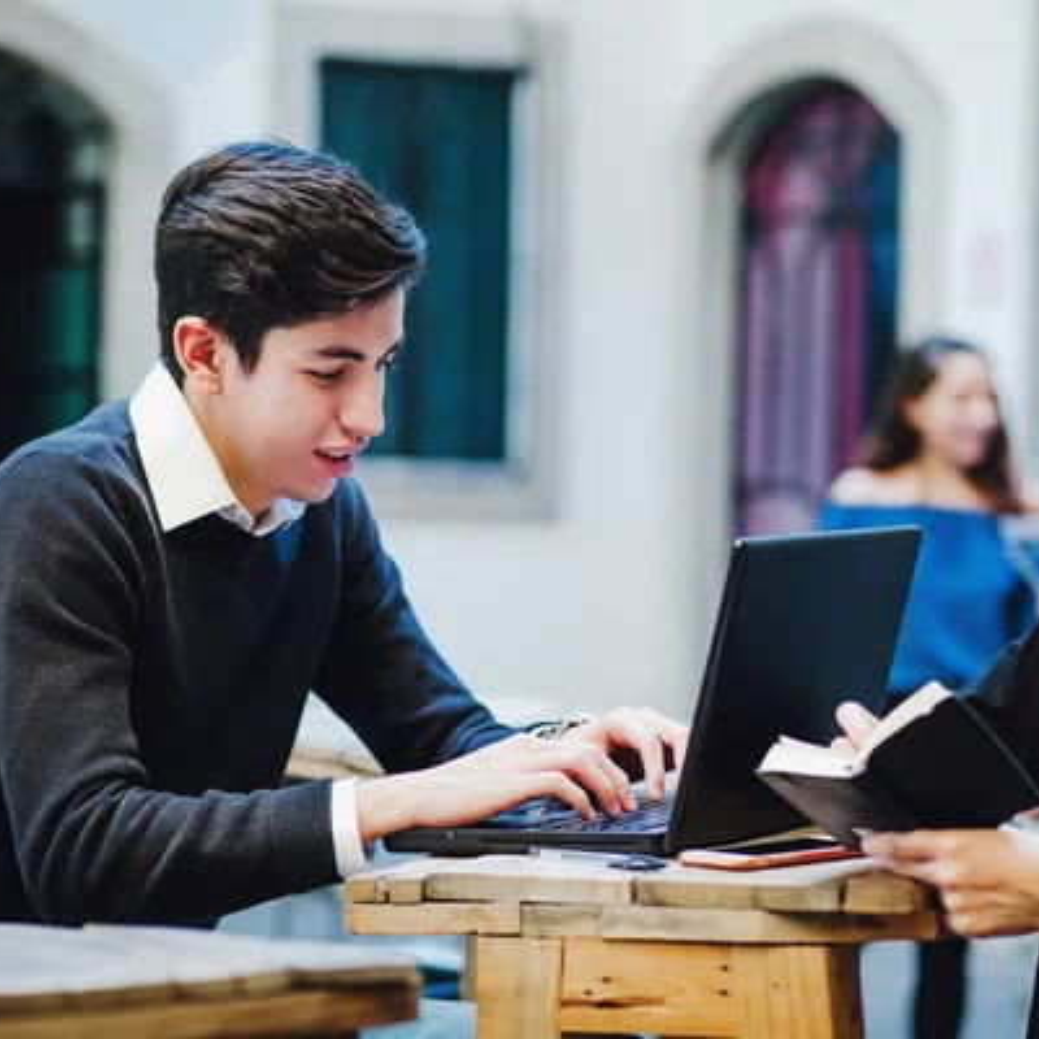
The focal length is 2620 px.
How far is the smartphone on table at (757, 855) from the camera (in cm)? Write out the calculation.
Endpoints: (681, 864), (844, 847)
Physical span ≈ 14.0 cm
Apparent span = √((844 - 681)² + (864 - 847)²) = 164 px
Distance from the camera = focal length · physical span / apparent span = 2620 · 14.0 / 164 = 223.7 cm
